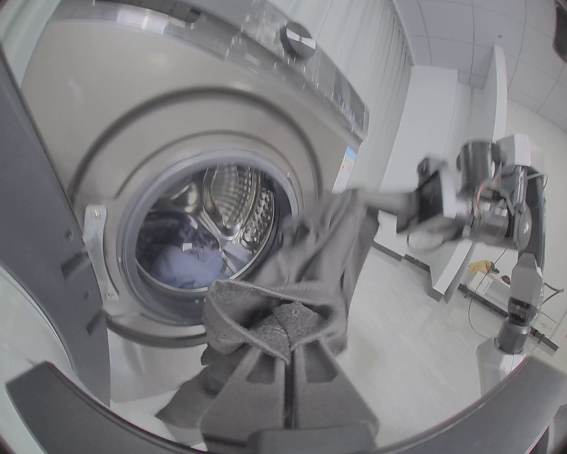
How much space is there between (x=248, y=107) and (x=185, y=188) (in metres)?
0.335

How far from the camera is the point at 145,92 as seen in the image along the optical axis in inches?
4.50

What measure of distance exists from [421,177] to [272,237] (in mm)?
325

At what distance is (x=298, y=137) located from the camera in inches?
10.64

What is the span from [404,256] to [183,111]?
293.6 centimetres

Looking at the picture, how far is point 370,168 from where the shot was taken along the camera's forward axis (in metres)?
1.812

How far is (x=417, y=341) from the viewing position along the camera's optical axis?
0.774m

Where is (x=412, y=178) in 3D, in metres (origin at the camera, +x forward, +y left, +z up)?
(2.009, -1.754, 0.659)

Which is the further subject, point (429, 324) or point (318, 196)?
point (429, 324)

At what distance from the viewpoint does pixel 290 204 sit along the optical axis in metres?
0.328

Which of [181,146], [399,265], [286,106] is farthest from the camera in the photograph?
[399,265]

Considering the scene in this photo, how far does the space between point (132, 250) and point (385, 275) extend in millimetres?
1903

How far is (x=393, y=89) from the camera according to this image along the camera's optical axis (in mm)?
1510

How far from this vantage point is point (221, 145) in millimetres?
201

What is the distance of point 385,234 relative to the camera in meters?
2.304

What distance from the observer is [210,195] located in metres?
0.507

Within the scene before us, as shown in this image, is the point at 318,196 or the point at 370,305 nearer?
the point at 318,196

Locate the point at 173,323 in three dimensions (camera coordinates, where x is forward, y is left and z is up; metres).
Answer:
(0.262, 0.196, -0.175)

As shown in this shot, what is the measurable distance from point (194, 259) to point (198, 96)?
42.8 centimetres

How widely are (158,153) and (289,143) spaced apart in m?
0.192

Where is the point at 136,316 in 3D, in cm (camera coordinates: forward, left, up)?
(21.0, 23.1, -14.3)

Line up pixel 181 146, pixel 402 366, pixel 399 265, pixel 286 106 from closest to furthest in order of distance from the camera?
pixel 181 146 < pixel 286 106 < pixel 402 366 < pixel 399 265

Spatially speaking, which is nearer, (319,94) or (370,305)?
(319,94)
